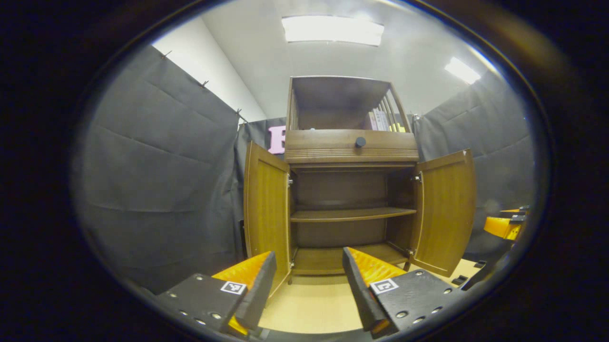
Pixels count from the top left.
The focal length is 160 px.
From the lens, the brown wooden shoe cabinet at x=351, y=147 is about fifty-four centimetres away.
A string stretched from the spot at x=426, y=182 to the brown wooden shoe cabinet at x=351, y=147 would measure thirty-five centimetres.
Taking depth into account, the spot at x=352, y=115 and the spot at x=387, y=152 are fifty-four centimetres apart.
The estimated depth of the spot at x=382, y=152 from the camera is fifty-one centimetres.
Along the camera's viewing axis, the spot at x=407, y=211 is fifty-three centimetres out.
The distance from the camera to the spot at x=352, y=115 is ninety-one centimetres.
